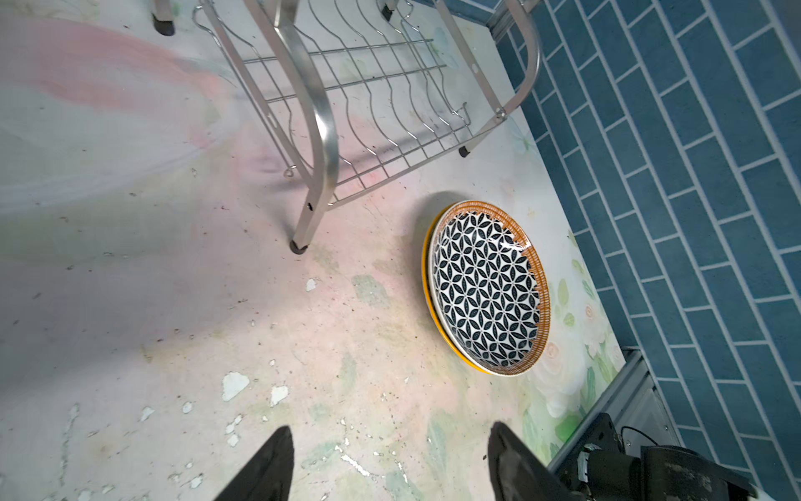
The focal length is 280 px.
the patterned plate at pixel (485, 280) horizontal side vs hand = right
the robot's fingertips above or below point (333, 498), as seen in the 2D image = above
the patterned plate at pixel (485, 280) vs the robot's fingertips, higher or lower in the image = higher
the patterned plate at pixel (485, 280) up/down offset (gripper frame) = 3.8in down
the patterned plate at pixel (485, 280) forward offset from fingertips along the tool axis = 10.5in
